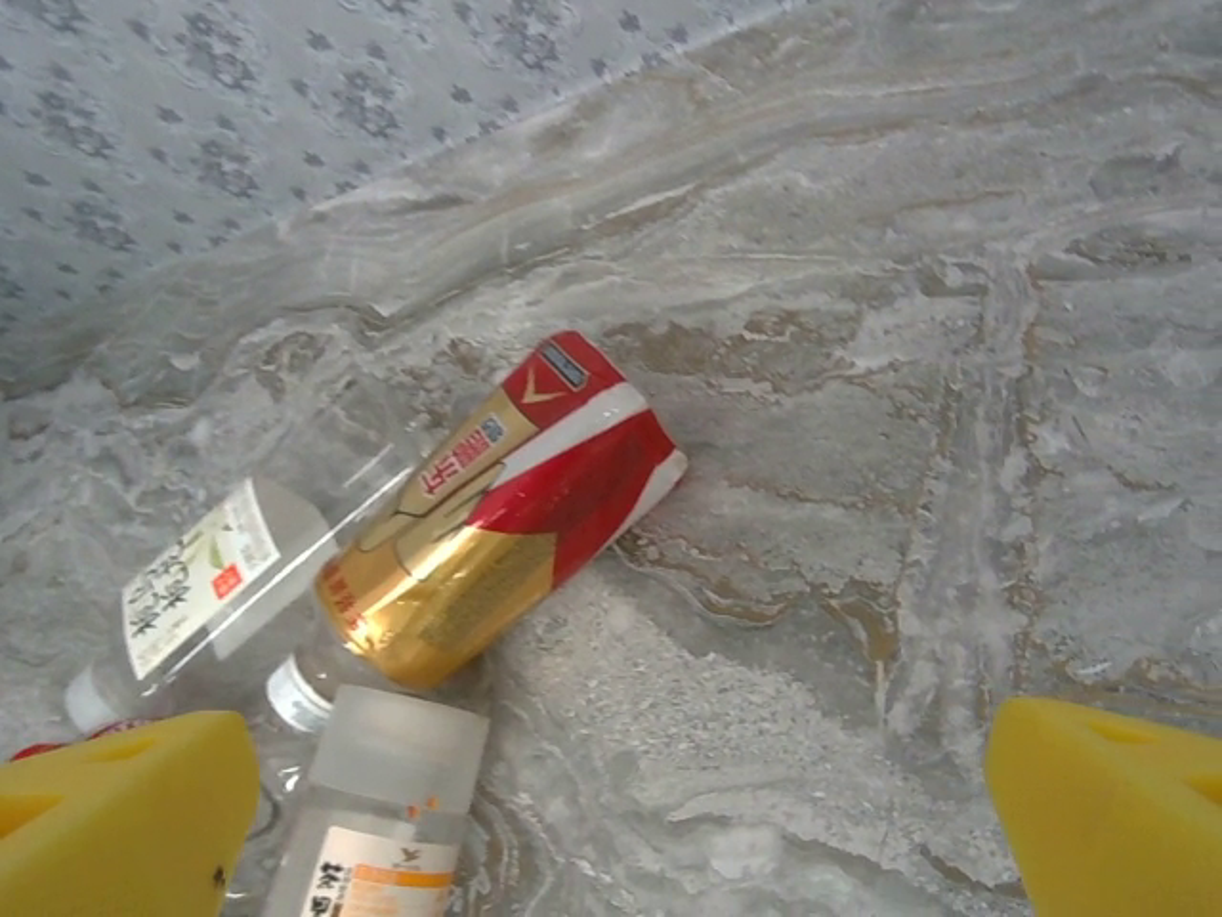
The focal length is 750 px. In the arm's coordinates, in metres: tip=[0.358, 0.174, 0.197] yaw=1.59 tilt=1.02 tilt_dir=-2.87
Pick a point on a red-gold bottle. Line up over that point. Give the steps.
Red-gold bottle: pixel (487, 537)
Where the gripper would land: (836, 831)
Gap right in the image ≈ -0.095 m
Gap up in the image ≈ 0.093 m
Image right, in the arm's axes = (cos(yaw), sin(yaw)) = (cos(1.59), sin(1.59)) = (-0.019, 1.000)
Image up, in the arm's axes = (-sin(yaw), cos(yaw)) = (-1.000, -0.019)
Move = gap right * image right + gap up * image up = -0.095 * (-0.019, 1.000) + 0.093 * (-1.000, -0.019) = (-0.091, -0.097) m
New position = tip + move = (0.358, 0.174) + (-0.091, -0.097) = (0.267, 0.077) m
Length of the move = sqrt((-0.091)^2 + (-0.097)^2) = 0.133 m
Lined up already (within 0.02 m)? 0.133 >= 0.02, so no
